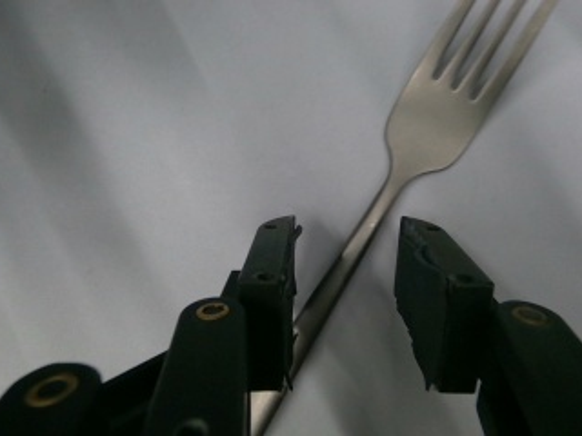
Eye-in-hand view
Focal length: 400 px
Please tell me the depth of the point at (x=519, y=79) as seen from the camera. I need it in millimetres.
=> Approx. 110mm
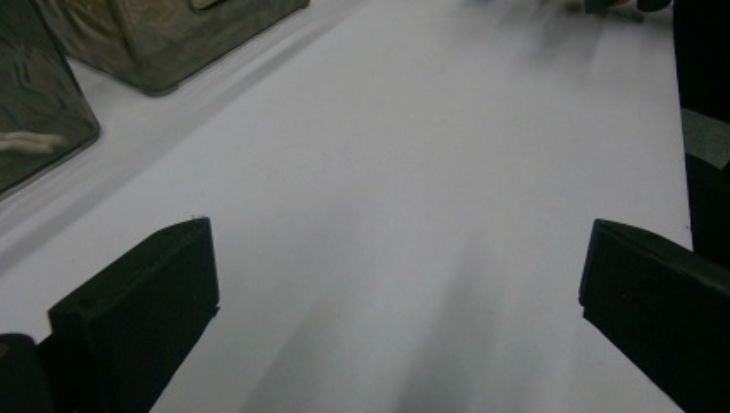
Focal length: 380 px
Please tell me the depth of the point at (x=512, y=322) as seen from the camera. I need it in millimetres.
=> Approx. 141mm
